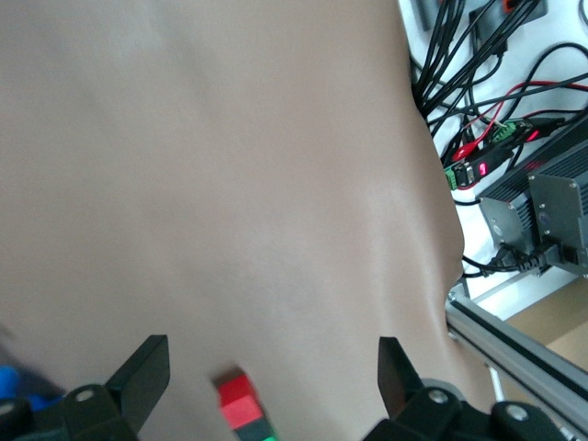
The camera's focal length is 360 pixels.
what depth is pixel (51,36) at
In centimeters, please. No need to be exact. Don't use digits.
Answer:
Twenty-seven centimetres
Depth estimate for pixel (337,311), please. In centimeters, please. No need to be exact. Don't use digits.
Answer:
Forty-one centimetres
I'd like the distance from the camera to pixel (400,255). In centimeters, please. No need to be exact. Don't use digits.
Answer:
Forty centimetres
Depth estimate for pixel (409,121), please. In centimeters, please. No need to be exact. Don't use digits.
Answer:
Thirty-seven centimetres
